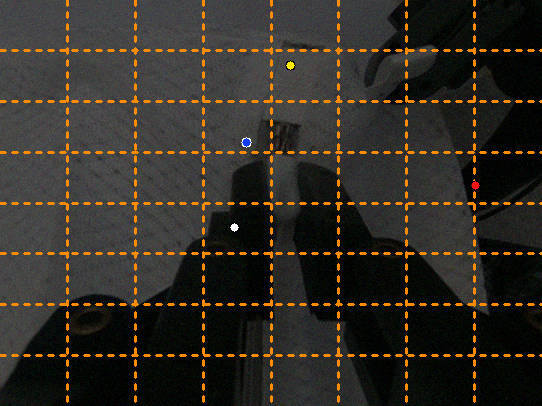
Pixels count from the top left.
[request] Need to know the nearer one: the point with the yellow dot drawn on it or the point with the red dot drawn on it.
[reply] point with the yellow dot drawn on it
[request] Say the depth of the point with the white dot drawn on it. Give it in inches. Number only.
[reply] 3.2
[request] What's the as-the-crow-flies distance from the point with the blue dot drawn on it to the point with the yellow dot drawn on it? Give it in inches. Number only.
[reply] 1.1
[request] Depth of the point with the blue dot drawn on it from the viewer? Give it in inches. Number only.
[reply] 4.5
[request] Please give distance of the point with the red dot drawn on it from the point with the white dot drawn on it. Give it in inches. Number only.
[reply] 13.9
